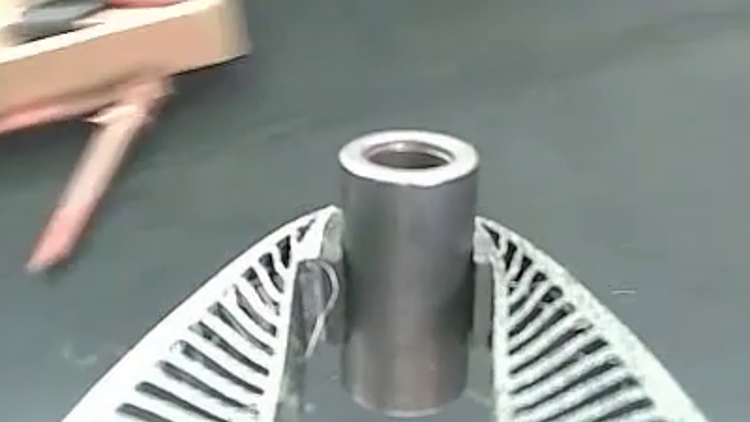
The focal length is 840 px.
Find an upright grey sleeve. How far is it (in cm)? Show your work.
Pixel: (411, 272)
Endpoints: (342, 273), (475, 274)
Span in the image = sqrt((475 - 342)^2 + (274 - 273)^2) = 133 px
Real span: about 1.9 cm
Distance = focal length * real span / span in the image = 840 * 1.9 / 133 = 12.0 cm
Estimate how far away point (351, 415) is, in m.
0.300
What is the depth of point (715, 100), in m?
0.365
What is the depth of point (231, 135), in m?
0.363
